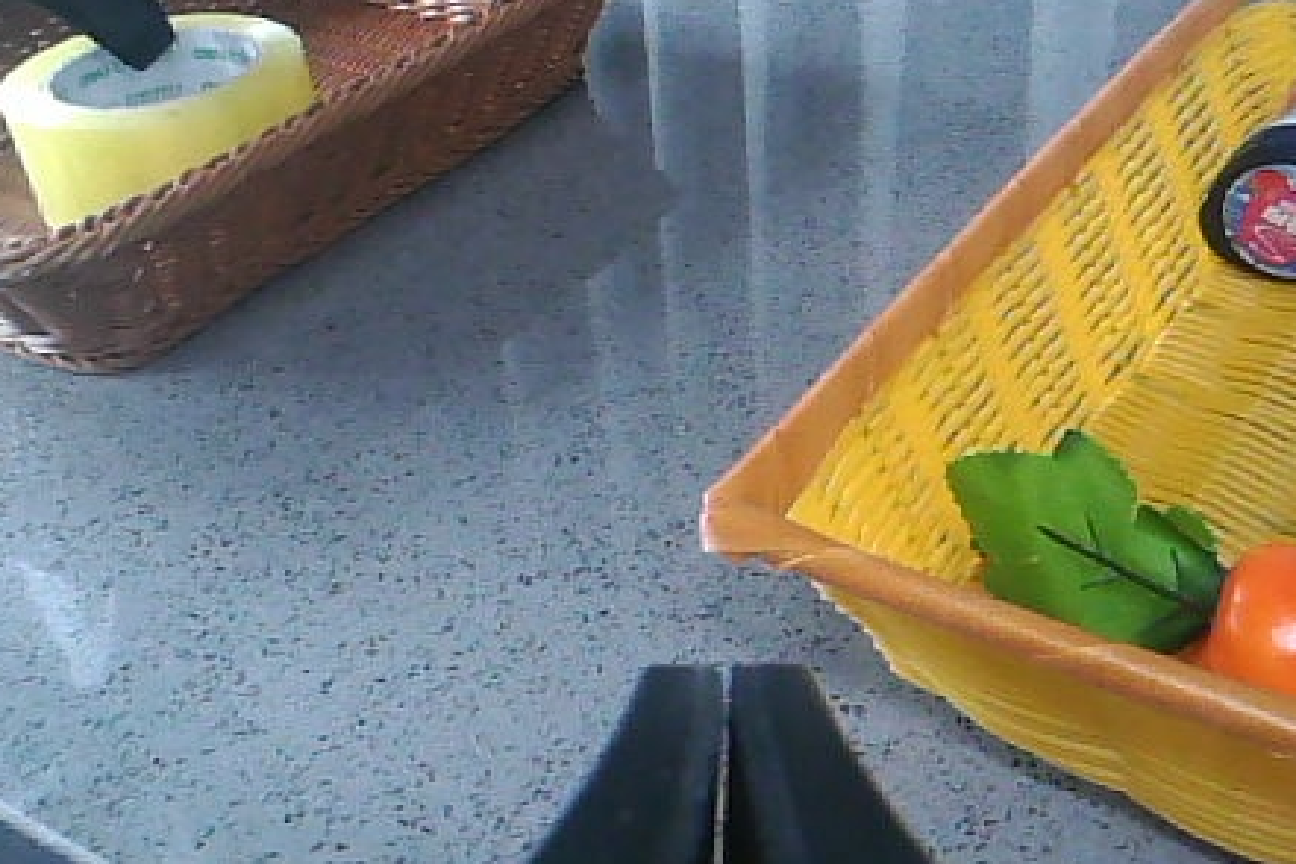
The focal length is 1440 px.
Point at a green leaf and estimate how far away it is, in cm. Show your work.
Location: (1121, 568)
Opposite edges: (951, 480), (1220, 583)
Size in pixels = sqrt((1220 - 951)**2 + (583 - 480)**2) = 288 px
Actual size ~ 6.5 cm
Depth = focal length * actual size / size in pixels = 1440 * 6.5 / 288 = 32.5 cm
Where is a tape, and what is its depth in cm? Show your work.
Location: (101, 130)
Opposite edges: (19, 152), (295, 36)
Size in pixels = sqrt((295 - 19)**2 + (152 - 36)**2) = 299 px
Actual size ~ 11.2 cm
Depth = focal length * actual size / size in pixels = 1440 * 11.2 / 299 = 53.9 cm
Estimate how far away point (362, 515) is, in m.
0.431
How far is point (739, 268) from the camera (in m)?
0.531
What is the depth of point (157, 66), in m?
0.570
